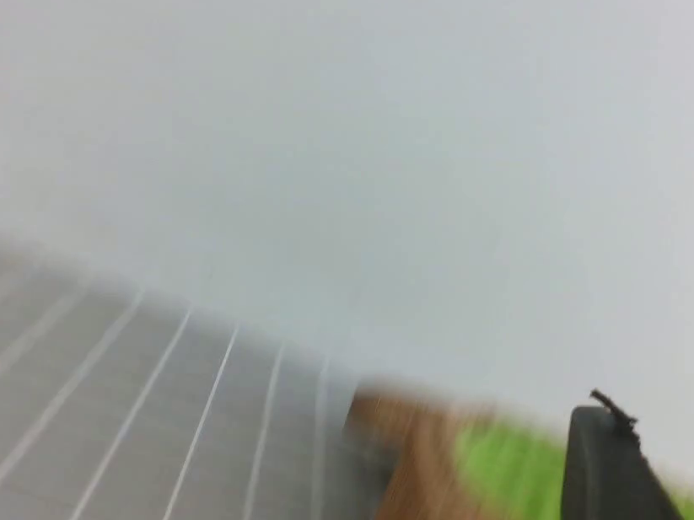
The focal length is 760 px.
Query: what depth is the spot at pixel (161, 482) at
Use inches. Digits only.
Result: 16.7
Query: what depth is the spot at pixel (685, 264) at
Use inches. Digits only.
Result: 22.4
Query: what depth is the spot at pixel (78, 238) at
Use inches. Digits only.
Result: 23.1
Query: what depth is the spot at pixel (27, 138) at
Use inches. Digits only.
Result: 22.1
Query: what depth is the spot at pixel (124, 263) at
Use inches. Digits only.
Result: 23.3
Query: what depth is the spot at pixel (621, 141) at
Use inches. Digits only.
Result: 21.0
